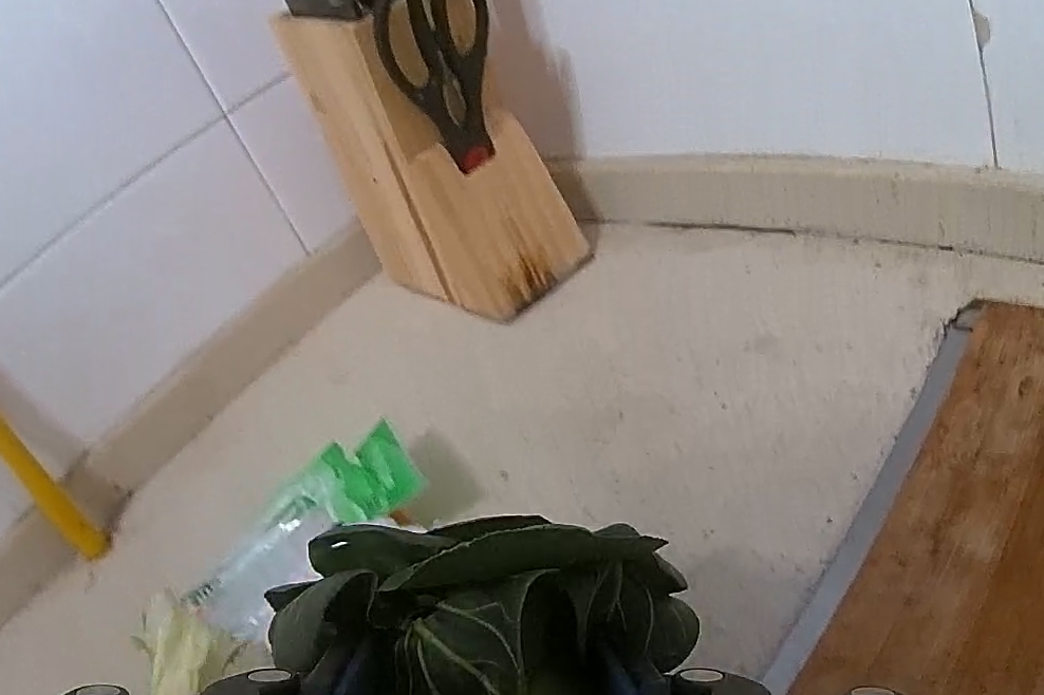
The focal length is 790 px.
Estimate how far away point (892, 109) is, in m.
0.322
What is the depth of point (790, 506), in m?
0.277
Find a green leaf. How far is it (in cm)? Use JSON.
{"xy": [331, 609], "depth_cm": 12.7}
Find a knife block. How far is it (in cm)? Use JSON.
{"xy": [495, 238], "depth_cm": 44.0}
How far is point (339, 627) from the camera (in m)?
0.126
